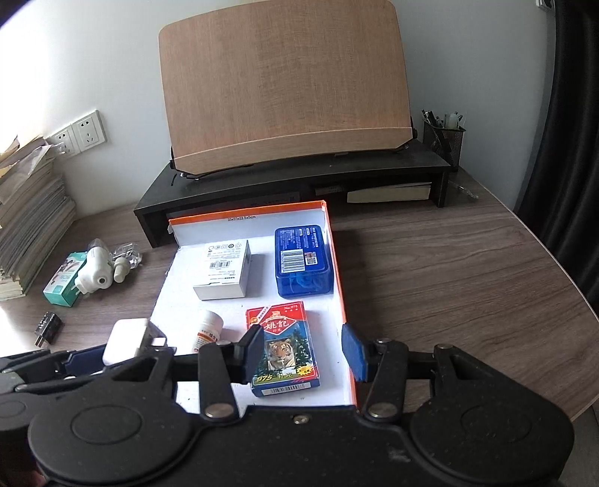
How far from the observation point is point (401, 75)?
35.5 cm

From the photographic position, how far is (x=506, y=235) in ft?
1.155

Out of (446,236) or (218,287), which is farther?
(446,236)

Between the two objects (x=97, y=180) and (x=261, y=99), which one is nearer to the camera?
(x=261, y=99)

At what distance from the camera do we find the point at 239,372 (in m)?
0.096

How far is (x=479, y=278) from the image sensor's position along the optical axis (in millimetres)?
299

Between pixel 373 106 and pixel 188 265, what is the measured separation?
0.370 meters

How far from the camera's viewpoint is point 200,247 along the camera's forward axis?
0.400m

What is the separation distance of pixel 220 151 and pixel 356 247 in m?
0.247

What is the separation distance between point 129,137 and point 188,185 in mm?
264

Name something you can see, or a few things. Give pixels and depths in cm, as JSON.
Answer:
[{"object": "card deck", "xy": [288, 348], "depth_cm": 24.3}, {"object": "white pill bottle", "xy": [210, 330], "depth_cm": 25.6}]

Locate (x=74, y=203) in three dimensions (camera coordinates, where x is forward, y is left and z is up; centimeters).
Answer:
(55.5, 60.5, 15.9)

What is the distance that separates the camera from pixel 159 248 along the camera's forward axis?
419 millimetres

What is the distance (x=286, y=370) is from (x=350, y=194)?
289mm

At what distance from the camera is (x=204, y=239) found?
1.318 ft

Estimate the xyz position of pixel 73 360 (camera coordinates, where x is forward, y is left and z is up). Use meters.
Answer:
(0.136, 0.156, -0.067)

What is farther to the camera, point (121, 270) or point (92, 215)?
point (92, 215)

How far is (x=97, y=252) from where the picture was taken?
13.60 inches
